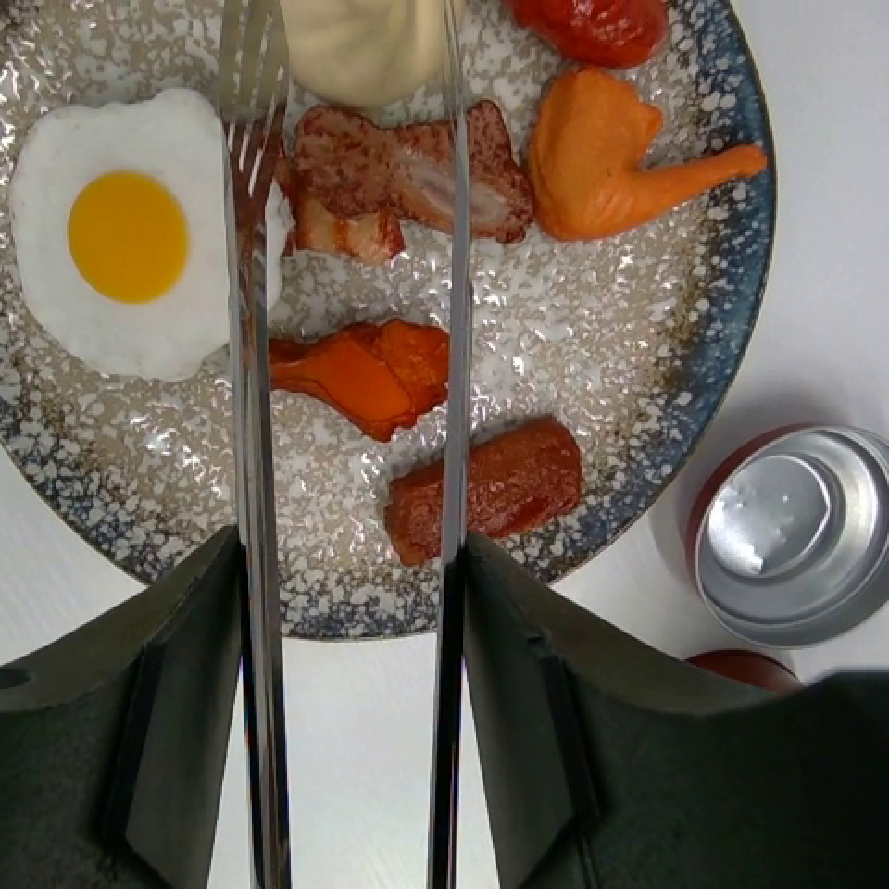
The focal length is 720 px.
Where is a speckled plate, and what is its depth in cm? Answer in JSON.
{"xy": [615, 334], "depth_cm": 25.8}
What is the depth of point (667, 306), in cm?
25.5
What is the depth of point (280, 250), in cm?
22.3
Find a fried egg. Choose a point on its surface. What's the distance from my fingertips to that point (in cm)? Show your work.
Where the fingertips would meet: pixel (356, 545), depth ≈ 14.9 cm
Fried egg: pixel (117, 184), depth ≈ 21.7 cm
Forward = object depth − fingertip depth = 21.7 − 14.9 = 6.8 cm
Right of the fingertips ≈ -7.3 cm
Down from the fingertips ≈ -10.0 cm
Total distance = √(forward² + right² + down²) = √(6.8² + (-7.3)² + (-10.0)²) = 14.1 cm
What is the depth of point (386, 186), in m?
0.222
